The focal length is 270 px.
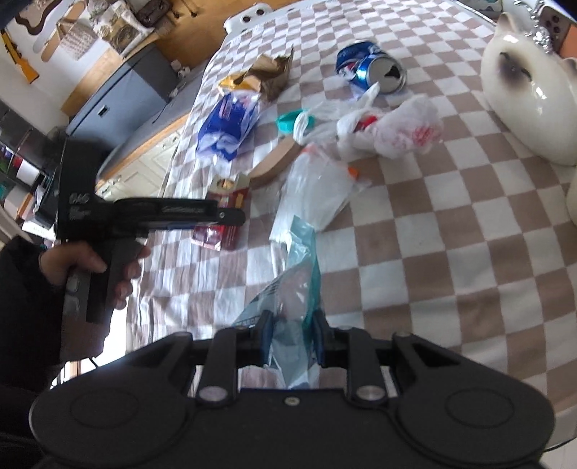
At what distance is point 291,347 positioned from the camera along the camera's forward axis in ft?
0.406

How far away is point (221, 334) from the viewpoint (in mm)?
89

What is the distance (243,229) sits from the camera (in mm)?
298

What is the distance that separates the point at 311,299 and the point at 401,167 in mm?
186

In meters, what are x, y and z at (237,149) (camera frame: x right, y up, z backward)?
(-0.081, 0.142, -0.353)

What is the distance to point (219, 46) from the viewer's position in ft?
4.052

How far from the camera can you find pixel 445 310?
181 millimetres

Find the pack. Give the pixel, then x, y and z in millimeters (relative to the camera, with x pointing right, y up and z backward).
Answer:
(224, 235), at (-78, 17, -292)

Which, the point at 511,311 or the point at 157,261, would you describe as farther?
the point at 157,261

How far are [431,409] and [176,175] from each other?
46.8 centimetres

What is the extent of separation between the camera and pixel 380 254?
222mm

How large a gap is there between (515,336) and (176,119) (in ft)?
4.577

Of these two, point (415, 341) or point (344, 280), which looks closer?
point (415, 341)

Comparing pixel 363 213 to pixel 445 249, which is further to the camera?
pixel 363 213

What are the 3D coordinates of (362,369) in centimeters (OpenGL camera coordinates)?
(1.9, -3.3, -6.8)

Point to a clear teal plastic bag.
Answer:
(292, 288)

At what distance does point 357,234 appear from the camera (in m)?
0.238

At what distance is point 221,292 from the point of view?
0.276 m

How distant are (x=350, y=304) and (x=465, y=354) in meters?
0.104
